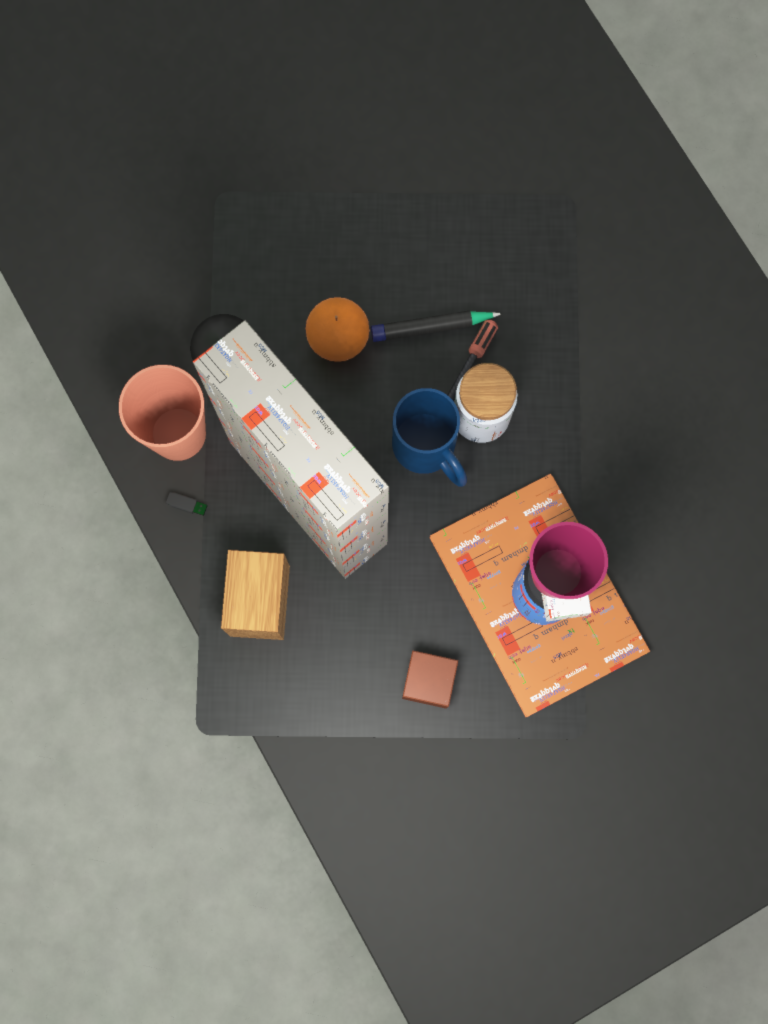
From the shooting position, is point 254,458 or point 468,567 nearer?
point 254,458

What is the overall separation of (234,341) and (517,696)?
0.49 meters

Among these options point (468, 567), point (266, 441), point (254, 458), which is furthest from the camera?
point (468, 567)

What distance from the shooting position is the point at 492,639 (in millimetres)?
1391

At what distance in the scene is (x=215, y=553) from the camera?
141.9 centimetres

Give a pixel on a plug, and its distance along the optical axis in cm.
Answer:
(186,503), 142.1 cm

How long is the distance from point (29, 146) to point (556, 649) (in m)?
0.82

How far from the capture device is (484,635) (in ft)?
4.57

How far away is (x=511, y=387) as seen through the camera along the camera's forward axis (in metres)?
1.35

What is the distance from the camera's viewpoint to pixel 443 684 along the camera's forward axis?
134.5 cm

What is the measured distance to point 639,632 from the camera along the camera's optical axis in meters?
1.39

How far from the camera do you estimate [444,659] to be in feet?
4.43

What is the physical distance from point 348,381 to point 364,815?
46.7cm

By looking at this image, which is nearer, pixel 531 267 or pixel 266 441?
pixel 266 441

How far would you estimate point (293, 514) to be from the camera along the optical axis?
1.40 m

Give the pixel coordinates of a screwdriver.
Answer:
(476, 350)

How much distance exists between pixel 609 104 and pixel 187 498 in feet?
2.17

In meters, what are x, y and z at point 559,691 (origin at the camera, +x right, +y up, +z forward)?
(0.183, -0.187, 1.380)

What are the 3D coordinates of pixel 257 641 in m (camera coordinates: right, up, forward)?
(-0.134, -0.137, 1.401)
